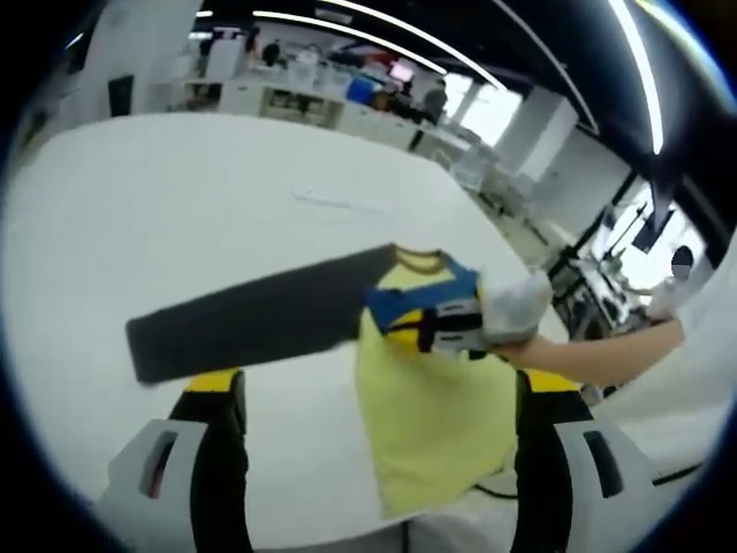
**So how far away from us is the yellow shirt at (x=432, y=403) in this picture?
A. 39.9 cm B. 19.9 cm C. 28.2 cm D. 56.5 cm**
C. 28.2 cm

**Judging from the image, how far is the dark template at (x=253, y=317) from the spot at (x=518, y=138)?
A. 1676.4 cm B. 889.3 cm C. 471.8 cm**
C. 471.8 cm

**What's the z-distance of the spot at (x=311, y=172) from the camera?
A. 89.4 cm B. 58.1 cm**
B. 58.1 cm

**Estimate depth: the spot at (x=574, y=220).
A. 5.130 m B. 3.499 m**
B. 3.499 m

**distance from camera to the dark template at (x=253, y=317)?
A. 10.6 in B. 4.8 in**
A. 10.6 in

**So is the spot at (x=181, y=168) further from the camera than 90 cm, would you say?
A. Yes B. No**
B. No

